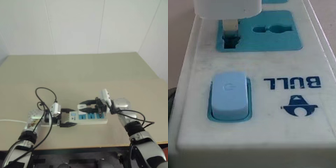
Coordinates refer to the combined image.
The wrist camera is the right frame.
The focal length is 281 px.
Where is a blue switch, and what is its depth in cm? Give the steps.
Position in the image: (230, 97)
Opposite edges: (210, 96), (249, 96)
Span in pixels = 249 - 210 = 39 px
Physical span ~ 1.2 cm
Distance from the camera = focal length * physical span / span in pixels = 281 * 1.2 / 39 = 8.6 cm
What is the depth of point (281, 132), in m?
0.08
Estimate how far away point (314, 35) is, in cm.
11.9
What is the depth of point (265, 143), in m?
0.07
